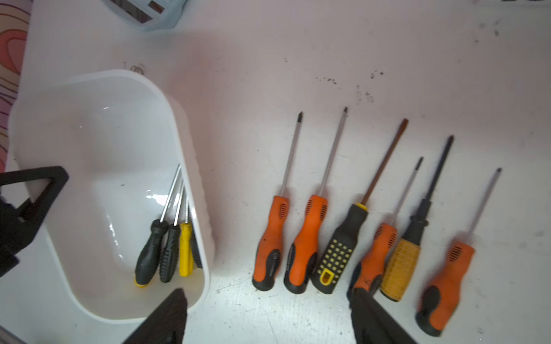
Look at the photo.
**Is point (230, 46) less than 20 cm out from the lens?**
nope

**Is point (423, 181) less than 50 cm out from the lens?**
yep

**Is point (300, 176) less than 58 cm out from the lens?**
yep

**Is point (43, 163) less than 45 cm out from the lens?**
yep

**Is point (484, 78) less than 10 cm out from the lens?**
nope

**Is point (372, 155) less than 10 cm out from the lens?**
nope

